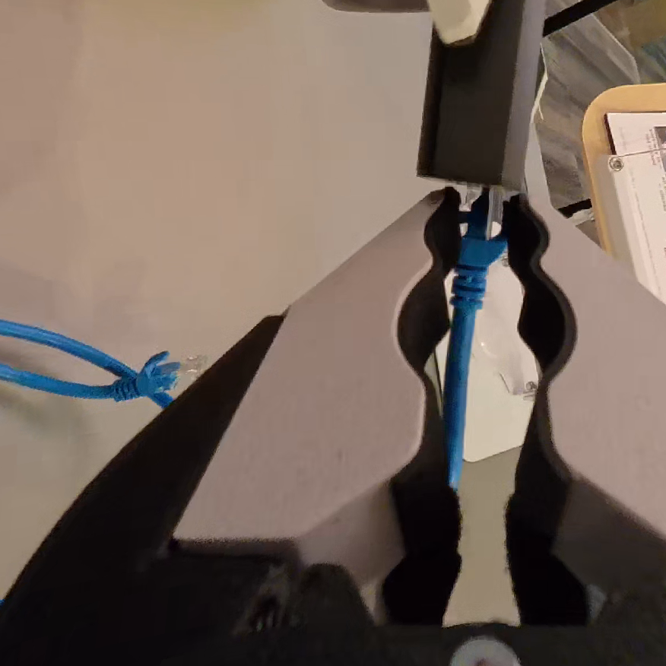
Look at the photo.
| the spot at pixel column 662, row 252 farther than the spot at pixel column 331, row 440 by | 345 mm |
| the spot at pixel column 463, row 480 farther than the spot at pixel column 465, row 71 by | 404 mm |
| the spot at pixel column 561, row 258 farther than the spot at pixel column 172, row 507 by | 25 mm |
| camera-to-spot at pixel column 374, row 540 distance | 73 mm |
| the spot at pixel column 662, row 252 to the spot at pixel column 561, row 258 dist | 391 mm |
